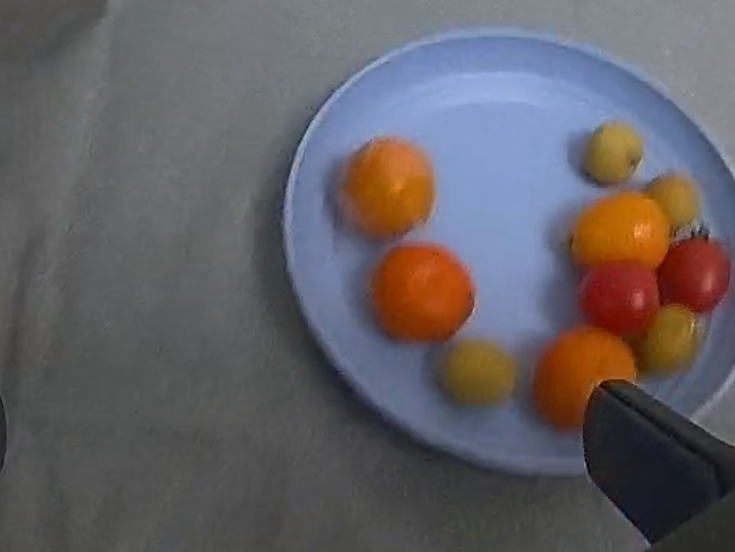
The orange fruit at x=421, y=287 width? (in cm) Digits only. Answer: 3.8
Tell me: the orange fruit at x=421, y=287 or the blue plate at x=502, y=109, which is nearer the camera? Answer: orange fruit
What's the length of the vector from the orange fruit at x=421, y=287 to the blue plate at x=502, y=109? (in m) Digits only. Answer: 0.107
